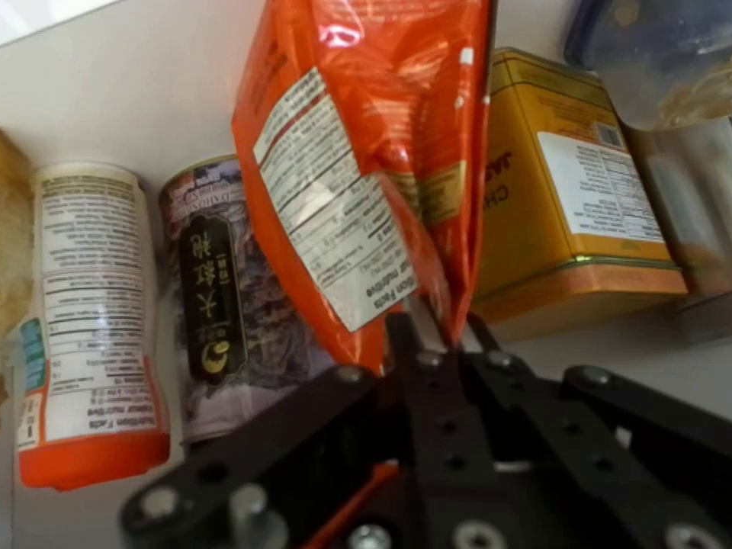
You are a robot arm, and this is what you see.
distance camera the yellow tin seen at 573,194
Reply in plain English.
Answer:
Its depth is about 22.7 cm.
Work out whether the point at 446,36 or the point at 171,53 is the more distant one. Reply in plain English.
Answer:
The point at 171,53, by depth.
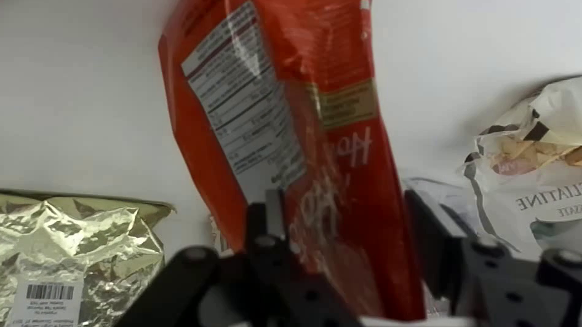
distance camera the point at 240,147
Reply in plain English.
Answer:
Its depth is about 19.9 cm.
Work out whether the point at 317,7 or the point at 475,40 is the more distant one. Reply in plain English.
Answer:
The point at 475,40, by depth.
